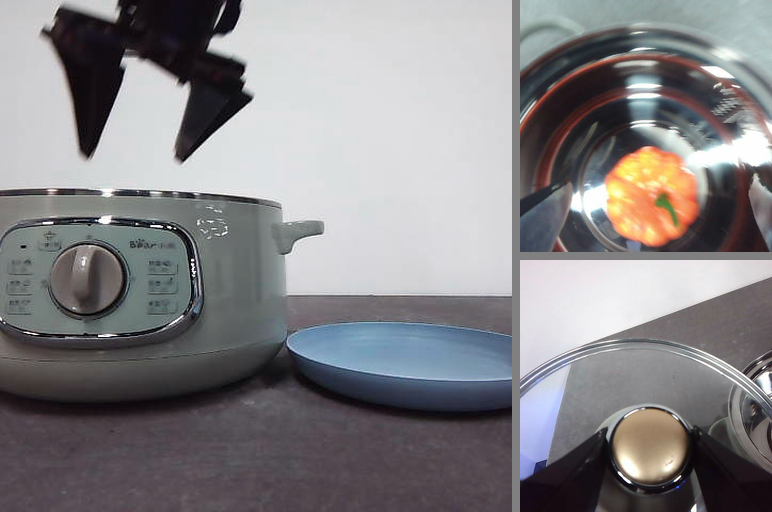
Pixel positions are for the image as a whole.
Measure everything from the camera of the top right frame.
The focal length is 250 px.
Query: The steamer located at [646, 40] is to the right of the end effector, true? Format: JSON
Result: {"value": false}
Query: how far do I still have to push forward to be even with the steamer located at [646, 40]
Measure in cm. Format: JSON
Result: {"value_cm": 10.3}
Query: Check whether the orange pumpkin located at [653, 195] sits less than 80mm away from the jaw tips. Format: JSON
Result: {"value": true}
